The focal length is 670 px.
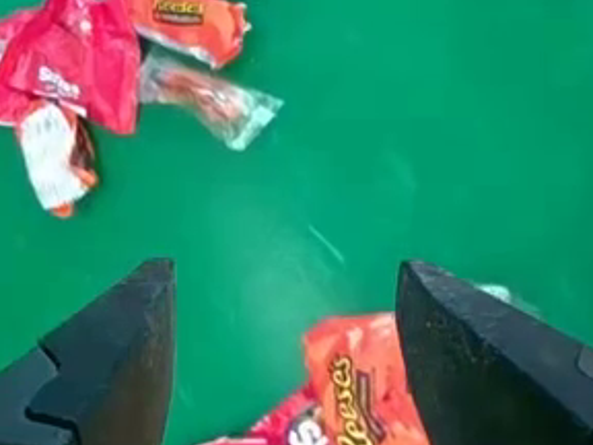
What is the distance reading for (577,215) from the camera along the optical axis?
0.302 m

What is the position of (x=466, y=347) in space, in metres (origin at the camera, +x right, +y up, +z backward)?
(0.020, -0.015, -0.083)

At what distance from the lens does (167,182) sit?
1.139ft

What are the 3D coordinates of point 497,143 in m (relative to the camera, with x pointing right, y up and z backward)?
(0.091, 0.037, -0.313)

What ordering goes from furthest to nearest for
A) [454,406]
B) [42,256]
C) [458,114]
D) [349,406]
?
[42,256], [458,114], [349,406], [454,406]

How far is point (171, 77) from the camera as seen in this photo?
1.086ft

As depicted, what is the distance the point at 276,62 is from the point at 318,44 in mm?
23

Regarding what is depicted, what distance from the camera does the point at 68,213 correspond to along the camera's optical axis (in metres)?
0.353

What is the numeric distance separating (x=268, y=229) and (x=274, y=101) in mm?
64

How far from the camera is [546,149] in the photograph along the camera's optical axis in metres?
0.308

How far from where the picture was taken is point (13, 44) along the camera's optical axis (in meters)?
0.360

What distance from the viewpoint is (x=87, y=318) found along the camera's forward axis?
81 millimetres

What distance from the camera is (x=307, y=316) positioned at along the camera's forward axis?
1.059ft

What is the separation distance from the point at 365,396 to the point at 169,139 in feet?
0.533

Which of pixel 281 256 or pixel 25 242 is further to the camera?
pixel 25 242

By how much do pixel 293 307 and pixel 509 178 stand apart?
0.380ft

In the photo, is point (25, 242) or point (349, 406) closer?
point (349, 406)

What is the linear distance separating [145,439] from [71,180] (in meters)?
0.279

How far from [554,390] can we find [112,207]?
31.2cm

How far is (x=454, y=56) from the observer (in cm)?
32.1

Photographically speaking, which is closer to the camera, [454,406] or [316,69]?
[454,406]

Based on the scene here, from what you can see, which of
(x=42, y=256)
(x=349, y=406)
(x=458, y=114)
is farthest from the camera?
(x=42, y=256)

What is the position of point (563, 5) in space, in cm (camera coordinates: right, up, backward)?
(12.2, 10.0, -31.3)
